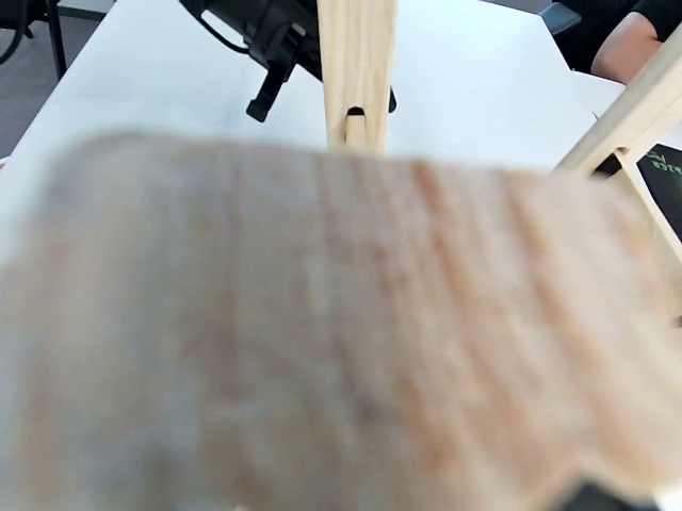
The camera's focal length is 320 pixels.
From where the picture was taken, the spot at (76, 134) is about 29.2 cm away.
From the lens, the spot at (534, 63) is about 51.8 cm away.
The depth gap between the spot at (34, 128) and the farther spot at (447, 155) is 9.6 cm.
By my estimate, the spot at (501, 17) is 56.9 cm from the camera.
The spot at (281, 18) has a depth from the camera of 20.9 cm.
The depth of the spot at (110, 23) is 37.1 cm.
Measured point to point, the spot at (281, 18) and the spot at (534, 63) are 49.0 cm apart.
